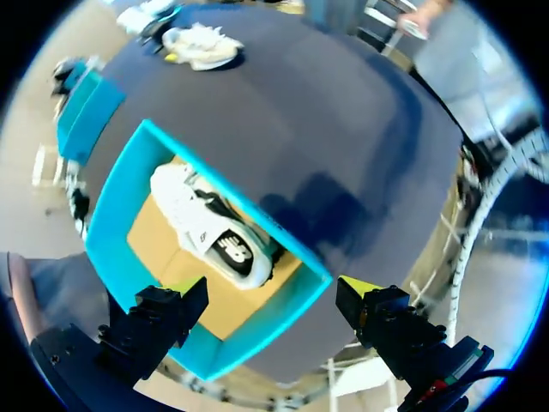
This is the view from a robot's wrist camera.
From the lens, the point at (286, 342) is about 33 centimeters away.
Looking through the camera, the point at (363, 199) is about 34 centimeters away.
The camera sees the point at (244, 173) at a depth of 35 centimeters.
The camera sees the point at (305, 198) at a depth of 34 centimeters.
